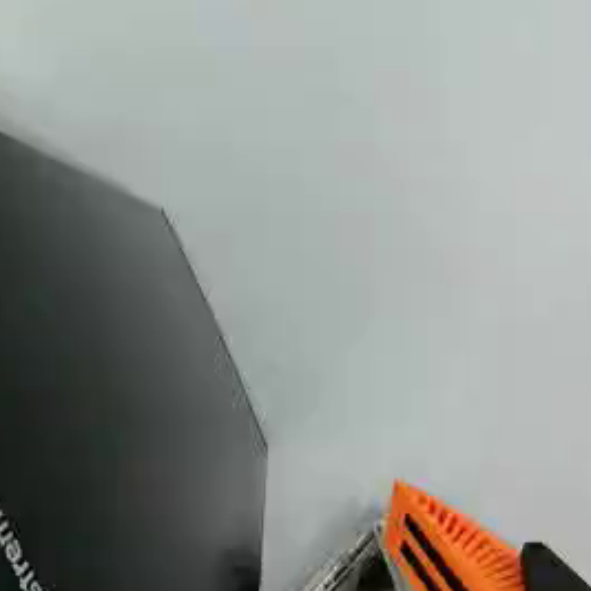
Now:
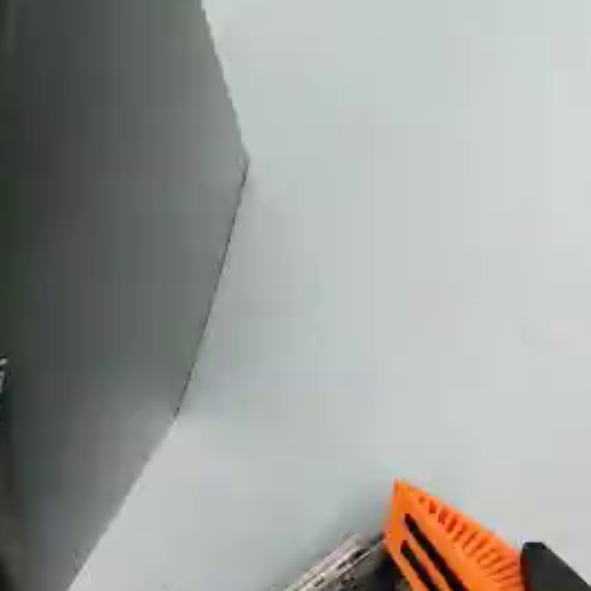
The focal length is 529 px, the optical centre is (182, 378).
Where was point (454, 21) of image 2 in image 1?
[327, 53]
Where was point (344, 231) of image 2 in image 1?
[266, 263]
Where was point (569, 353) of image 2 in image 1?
[506, 341]
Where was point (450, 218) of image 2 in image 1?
[363, 234]
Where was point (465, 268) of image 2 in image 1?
[388, 278]
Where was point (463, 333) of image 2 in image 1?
[399, 339]
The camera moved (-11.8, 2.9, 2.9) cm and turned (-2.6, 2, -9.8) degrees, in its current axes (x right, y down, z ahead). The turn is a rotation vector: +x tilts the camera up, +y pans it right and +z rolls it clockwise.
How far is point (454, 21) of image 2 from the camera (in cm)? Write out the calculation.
Same point in image 1: (327, 53)
Lens distortion: small
Without the rotation = (327, 53) rotated by (2.6, -2, 9.8) degrees = (367, 52)
Disparity in x = 367 - 454 = -87 px
Pixels from centre = 367 - 182 = 185 px
Depth = (focal length · move right - pixels from centre · move ahead) / disparity = (529 · (-11.8) - 185 · 2.9) / (-87) = (-6242.2 - 536.5) / (-87) = -6778.7 / (-87) = 77.9 cm
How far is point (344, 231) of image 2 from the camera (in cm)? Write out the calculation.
Same point in image 1: (266, 263)
Lens distortion: small
Without the rotation = (266, 263) rotated by (2.6, -2, 9.8) degrees = (268, 253)
Disparity in x = 268 - 344 = -76 px
Pixels from centre = 268 - 182 = 86 px
Depth = (focal length · move right - pixels from centre · move ahead) / disparity = (529 · (-11.8) - 86 · 2.9) / (-76) = (-6242.2 - 249.4) / (-76) = -6491.6 / (-76) = 85.4 cm
